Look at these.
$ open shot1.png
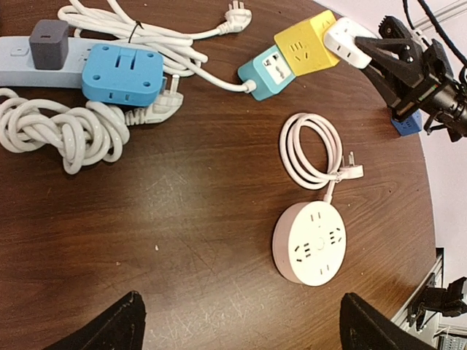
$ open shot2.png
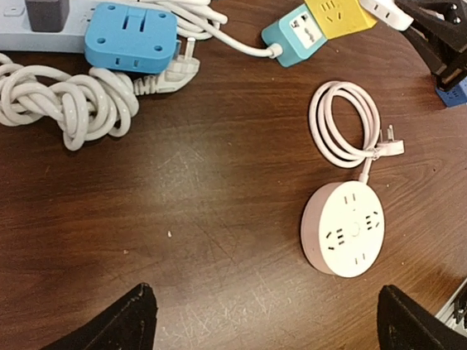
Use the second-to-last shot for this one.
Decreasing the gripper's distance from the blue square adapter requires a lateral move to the left.
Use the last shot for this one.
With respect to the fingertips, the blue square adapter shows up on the left side of the frame.
